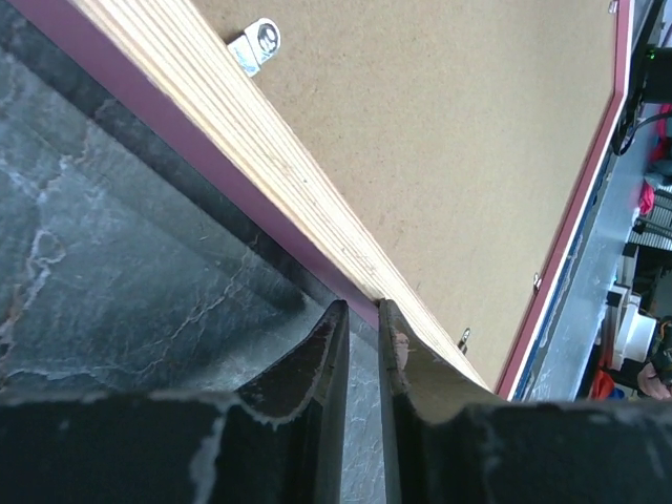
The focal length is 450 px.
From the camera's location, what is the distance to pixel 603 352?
1.029 meters

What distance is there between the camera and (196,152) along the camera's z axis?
0.313ft

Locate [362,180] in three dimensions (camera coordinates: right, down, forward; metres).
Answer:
(0.009, -0.024, 0.150)

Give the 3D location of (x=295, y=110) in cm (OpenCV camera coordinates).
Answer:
(-1.0, -3.7, 12.0)

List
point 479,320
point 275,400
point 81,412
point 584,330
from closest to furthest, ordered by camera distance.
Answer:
1. point 81,412
2. point 275,400
3. point 479,320
4. point 584,330

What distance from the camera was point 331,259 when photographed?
0.123 meters

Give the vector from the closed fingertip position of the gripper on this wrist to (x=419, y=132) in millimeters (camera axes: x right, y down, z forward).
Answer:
(23, -64, 20)

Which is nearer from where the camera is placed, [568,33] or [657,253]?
[568,33]

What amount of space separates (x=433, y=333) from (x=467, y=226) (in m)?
0.062

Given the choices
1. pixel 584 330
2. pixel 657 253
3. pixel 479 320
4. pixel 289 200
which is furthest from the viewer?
pixel 657 253

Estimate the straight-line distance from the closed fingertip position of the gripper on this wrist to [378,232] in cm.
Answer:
3.0

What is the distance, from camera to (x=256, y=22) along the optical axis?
103mm

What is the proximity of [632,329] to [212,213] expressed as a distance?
1177mm

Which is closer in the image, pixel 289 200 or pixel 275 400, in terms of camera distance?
pixel 275 400

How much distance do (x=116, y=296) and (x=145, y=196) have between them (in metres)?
0.022

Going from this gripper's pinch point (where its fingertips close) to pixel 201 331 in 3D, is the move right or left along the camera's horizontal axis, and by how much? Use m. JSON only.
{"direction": "left", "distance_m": 0.043}

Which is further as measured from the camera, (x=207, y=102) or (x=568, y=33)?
(x=568, y=33)

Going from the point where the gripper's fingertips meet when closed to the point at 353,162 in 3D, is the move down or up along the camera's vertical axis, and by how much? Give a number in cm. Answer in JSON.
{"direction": "up", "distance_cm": 4.7}

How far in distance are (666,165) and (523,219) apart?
779 millimetres

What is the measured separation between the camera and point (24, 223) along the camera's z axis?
0.083m

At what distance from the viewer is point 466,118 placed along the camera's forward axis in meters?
0.196

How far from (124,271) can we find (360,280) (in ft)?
0.210

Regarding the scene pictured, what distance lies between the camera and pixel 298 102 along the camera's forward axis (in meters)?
0.120

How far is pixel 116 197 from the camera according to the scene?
9.4 centimetres

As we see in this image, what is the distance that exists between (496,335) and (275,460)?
28.0cm

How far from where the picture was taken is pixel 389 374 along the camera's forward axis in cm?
9.0

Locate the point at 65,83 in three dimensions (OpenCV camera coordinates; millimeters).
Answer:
(-47, -30, 83)
